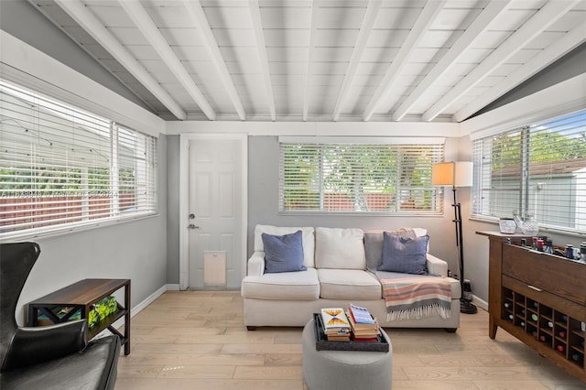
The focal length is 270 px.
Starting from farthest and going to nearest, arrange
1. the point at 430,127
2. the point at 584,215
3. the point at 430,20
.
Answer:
1. the point at 430,127
2. the point at 584,215
3. the point at 430,20

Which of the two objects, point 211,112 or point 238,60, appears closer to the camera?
point 238,60

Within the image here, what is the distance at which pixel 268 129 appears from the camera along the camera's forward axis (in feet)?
12.1

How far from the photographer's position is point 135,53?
230 centimetres

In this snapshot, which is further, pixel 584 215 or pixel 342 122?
pixel 342 122

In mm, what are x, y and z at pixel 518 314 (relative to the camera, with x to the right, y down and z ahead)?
(1894, 1003, 2307)

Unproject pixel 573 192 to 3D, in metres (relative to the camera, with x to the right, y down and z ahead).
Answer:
(2.29, -0.02, 2.24)

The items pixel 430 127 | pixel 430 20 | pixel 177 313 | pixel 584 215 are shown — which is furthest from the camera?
pixel 430 127

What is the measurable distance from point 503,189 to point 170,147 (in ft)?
13.4

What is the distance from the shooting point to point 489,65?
232cm

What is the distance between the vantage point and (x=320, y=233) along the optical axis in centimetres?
338

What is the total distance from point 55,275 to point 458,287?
3394 millimetres

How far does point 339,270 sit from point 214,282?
5.67ft

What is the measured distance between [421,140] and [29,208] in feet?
13.2

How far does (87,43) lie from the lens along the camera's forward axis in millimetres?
2256

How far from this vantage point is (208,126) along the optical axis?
3707 millimetres

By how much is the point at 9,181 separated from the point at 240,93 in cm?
213

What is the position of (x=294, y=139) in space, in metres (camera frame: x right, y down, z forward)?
(0.02, -0.74, 3.69)

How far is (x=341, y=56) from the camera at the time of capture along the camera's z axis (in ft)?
7.64

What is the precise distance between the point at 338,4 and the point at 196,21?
92 cm

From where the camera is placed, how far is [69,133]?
7.02 ft

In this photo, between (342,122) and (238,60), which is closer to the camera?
(238,60)

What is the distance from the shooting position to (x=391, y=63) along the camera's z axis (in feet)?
7.98
